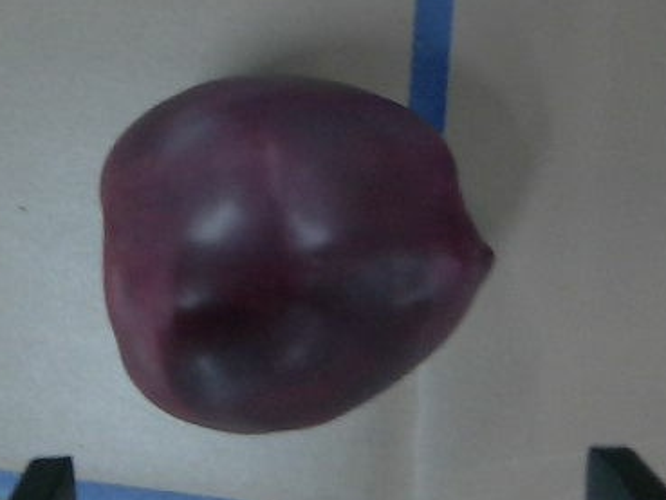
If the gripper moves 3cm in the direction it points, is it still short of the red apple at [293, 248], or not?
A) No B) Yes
A
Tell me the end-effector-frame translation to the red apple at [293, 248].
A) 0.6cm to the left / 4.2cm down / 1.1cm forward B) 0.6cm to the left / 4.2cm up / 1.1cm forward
B
